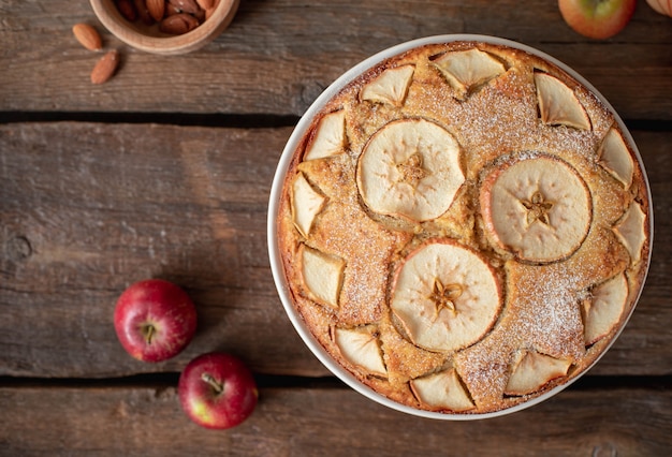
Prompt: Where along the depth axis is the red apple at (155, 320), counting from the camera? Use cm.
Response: That's 73.3 centimeters.

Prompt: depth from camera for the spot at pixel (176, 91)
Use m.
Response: 0.759 meters.

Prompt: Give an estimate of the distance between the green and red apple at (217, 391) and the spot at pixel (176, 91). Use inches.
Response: The distance is about 8.7 inches.

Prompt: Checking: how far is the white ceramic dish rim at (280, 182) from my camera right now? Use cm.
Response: 68.4 centimeters or so.

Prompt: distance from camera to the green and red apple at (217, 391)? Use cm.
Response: Maybe 74.0 centimeters.

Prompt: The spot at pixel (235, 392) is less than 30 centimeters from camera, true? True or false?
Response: False

